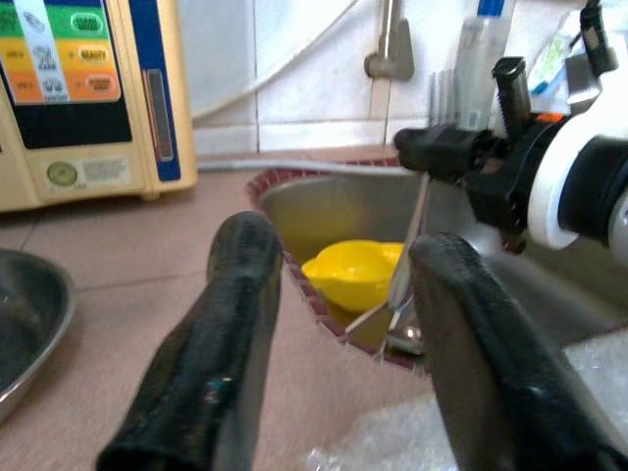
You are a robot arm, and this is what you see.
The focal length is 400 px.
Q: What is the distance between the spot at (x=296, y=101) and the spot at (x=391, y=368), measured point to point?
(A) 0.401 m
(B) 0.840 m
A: A
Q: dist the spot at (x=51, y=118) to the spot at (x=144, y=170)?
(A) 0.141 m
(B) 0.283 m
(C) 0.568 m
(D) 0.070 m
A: D
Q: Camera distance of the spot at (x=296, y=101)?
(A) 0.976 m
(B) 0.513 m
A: B
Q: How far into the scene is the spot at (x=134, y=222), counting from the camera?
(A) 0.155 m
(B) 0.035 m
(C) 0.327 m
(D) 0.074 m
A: C
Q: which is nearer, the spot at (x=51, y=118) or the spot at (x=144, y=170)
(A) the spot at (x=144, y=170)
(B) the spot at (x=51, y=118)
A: B
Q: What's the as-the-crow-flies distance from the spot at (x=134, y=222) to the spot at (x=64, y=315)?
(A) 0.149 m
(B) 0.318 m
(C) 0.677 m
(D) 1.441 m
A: A
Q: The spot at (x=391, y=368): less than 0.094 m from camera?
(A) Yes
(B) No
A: B
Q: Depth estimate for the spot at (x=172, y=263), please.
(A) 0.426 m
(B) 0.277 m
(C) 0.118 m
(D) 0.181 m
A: B
